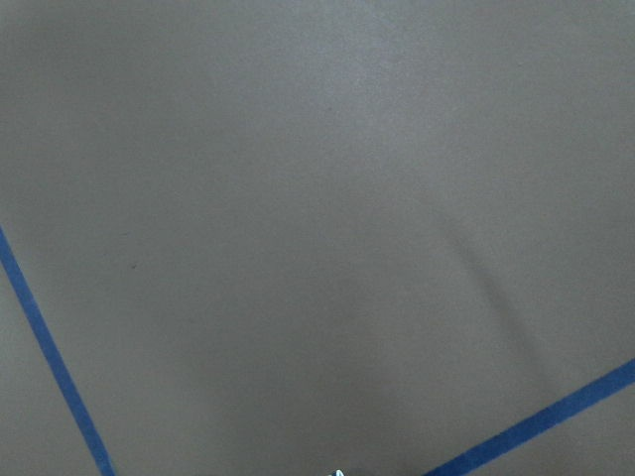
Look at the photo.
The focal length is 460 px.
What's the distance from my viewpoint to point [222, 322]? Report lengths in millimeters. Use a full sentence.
The camera sees point [222, 322] at a depth of 268mm.
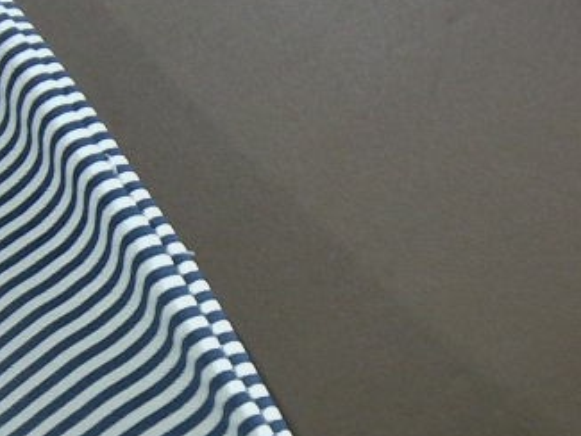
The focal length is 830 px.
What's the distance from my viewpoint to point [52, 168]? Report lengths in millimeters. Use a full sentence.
The camera sees point [52, 168] at a depth of 208mm.
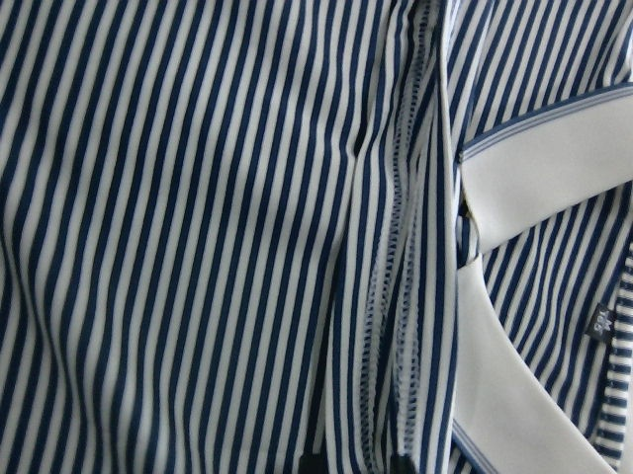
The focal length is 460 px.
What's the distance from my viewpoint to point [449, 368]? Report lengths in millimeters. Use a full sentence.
The camera sees point [449, 368] at a depth of 154mm.
